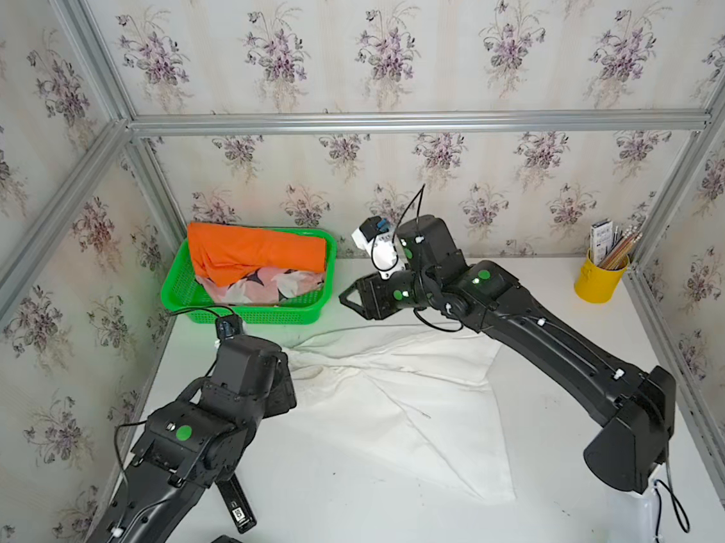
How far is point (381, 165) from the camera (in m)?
1.080
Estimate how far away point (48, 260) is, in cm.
72.3
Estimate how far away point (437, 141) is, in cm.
104.7
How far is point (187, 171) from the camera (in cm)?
108.0
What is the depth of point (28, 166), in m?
0.735
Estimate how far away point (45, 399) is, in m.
0.775
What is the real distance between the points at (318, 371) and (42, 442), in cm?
45.9
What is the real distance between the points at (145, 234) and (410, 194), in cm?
61.9
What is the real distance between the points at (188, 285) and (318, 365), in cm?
42.2
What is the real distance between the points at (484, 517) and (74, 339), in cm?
80.3
